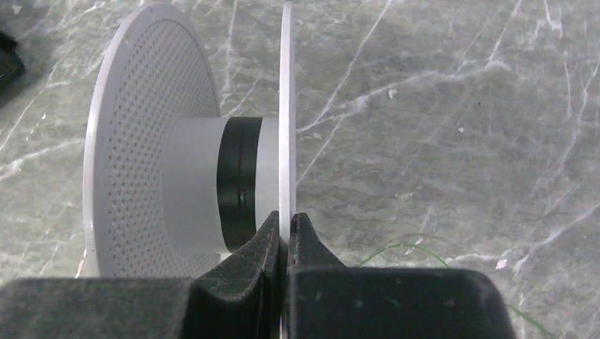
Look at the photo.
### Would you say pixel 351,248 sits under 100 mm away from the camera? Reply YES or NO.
NO.

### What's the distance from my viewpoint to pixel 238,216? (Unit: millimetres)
171 mm.

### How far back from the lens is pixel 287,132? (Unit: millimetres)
118 mm.

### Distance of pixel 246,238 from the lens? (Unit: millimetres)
178 mm.

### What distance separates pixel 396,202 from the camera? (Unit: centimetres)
34 cm.

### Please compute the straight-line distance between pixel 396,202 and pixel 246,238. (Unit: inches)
8 in.

